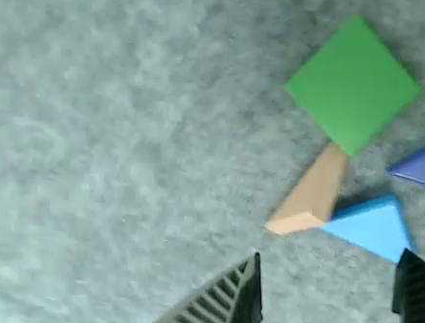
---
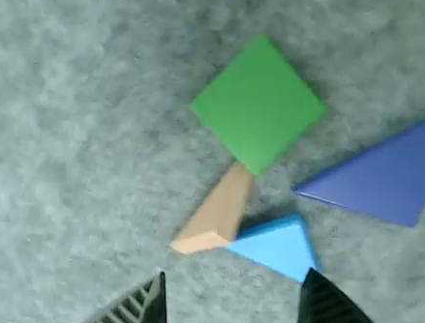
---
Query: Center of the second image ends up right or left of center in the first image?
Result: right
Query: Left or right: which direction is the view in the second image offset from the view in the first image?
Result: right
